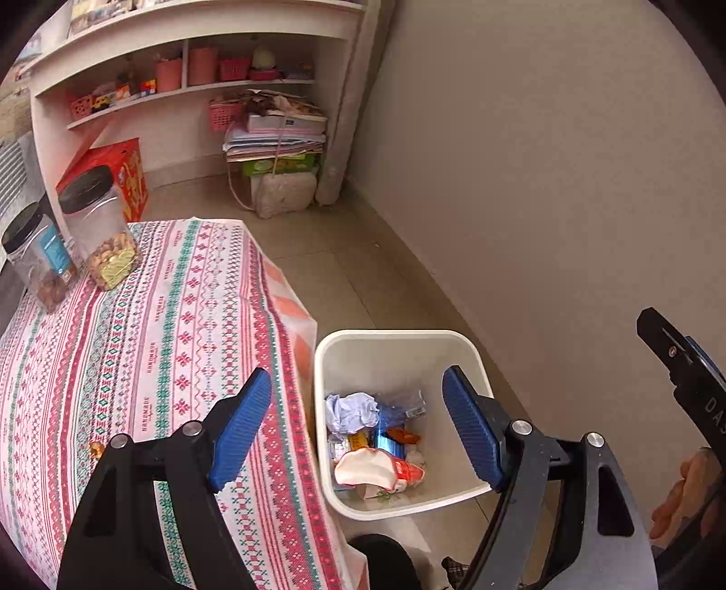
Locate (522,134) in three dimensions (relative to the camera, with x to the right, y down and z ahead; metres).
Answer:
(0.314, -0.316, 0.393)

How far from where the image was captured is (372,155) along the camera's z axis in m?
0.834

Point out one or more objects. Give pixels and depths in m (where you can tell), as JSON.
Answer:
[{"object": "white trash bin", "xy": [395, 338], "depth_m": 0.357}, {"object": "red box", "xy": [117, 170]}, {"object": "small orange scrap", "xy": [96, 449]}, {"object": "wall", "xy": [545, 182], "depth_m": 0.387}]

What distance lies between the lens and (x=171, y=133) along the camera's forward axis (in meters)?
0.802

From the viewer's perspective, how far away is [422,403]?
1.375 ft

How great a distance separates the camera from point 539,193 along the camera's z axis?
0.406m

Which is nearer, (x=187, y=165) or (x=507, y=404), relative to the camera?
(x=507, y=404)

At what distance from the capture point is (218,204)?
0.900 meters

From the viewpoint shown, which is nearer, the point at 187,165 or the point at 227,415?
the point at 227,415

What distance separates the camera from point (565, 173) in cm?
34.5

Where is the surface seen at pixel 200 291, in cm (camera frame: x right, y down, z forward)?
(-20.8, -1.2, 32.9)

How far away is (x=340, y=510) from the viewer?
0.207 m

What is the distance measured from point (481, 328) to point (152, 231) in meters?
0.707

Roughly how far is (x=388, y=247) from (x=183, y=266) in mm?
631

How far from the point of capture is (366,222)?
932 millimetres

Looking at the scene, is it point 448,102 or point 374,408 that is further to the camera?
point 448,102

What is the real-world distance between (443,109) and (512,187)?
270 millimetres

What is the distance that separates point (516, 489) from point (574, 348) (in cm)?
50.2
